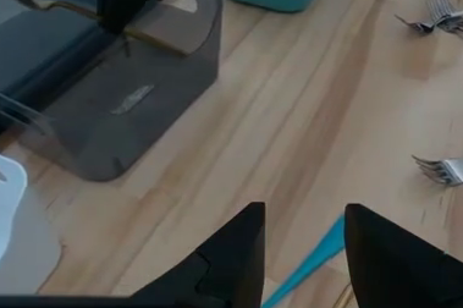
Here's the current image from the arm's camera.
Which half of the photo could be discarded by mistake without losing the part of the grey bin located at column 94, row 89, left or right?
Answer:
right
Which side should I shove the grey bin located at column 94, row 89 from, right or left, so it slides out of the frame across the closer side edge?
Answer:
right
